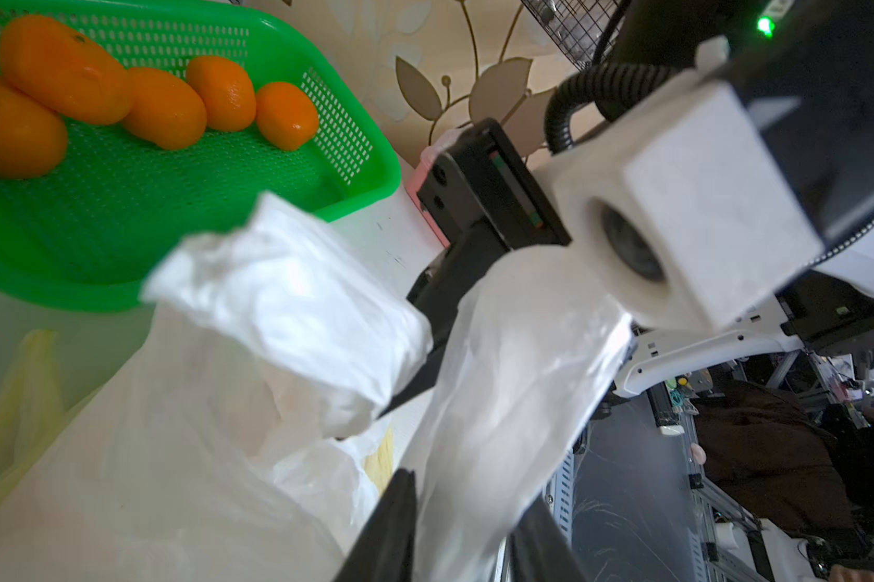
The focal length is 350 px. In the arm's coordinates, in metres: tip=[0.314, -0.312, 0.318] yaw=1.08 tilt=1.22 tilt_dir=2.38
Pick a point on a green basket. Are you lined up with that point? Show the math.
Green basket: at (66, 235)
Where the gripper would land if it went straight down: (464, 486)
Offset right in the image ≈ -0.215 m
Offset up in the image ≈ 0.200 m
Image right, in the arm's axes = (cos(yaw), sin(yaw)) = (cos(1.08), sin(1.08)) = (0.471, 0.882)
Image up, in the arm's axes = (-sin(yaw), cos(yaw)) = (-0.882, 0.471)
Move = offset right × image right + offset up × image up = -0.215 × (0.471, 0.882) + 0.200 × (-0.882, 0.471) = (-0.278, -0.095) m
New position = tip + move = (0.314, -0.312) + (-0.278, -0.095) = (0.036, -0.407) m
Distance to move = √((-0.278)² + (-0.095)²) = 0.294 m
Lined up (within 0.02 m)? 0.294 ≥ 0.02, so no
